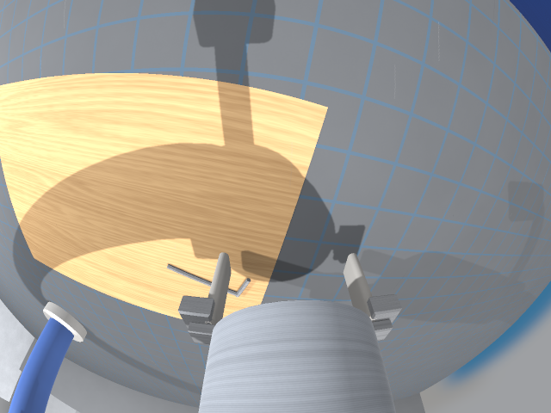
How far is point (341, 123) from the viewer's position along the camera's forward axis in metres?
0.105

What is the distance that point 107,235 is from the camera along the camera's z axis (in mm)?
141

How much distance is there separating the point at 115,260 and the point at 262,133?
157mm

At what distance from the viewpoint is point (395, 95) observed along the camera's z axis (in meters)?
0.096

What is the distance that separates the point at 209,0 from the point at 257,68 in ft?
0.146

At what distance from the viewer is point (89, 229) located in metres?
0.138

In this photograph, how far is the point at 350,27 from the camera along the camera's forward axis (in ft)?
0.262

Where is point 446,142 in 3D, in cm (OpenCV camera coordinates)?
(10.4, -3.9, 10.7)

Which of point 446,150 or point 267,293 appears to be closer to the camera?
point 446,150

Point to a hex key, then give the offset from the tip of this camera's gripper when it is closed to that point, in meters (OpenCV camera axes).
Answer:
(207, 282), offset (-0.059, 0.021, 0.018)

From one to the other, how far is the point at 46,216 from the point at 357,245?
265 millimetres

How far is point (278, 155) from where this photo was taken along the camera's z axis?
11.3 centimetres

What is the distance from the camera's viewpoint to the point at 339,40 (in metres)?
0.084

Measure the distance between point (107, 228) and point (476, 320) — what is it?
513 mm

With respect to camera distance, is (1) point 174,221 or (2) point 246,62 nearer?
(2) point 246,62

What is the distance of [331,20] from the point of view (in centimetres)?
7.9

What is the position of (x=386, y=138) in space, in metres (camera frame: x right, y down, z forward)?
(0.060, -0.037, 0.108)
